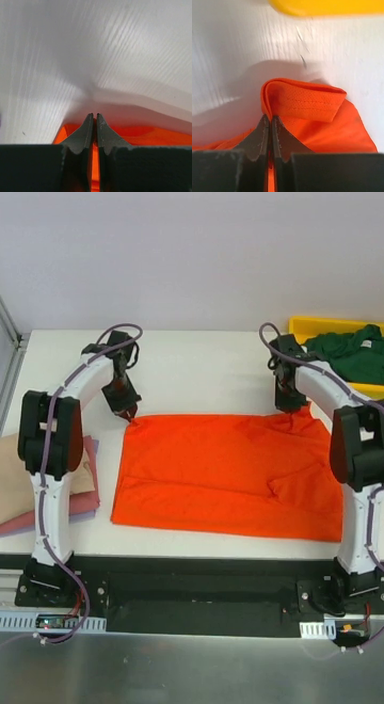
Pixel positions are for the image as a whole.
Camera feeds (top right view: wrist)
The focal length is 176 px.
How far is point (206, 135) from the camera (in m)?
0.175
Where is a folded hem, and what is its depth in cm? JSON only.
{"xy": [305, 101], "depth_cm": 16.3}
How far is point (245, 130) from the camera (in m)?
0.181
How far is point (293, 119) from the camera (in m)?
0.169
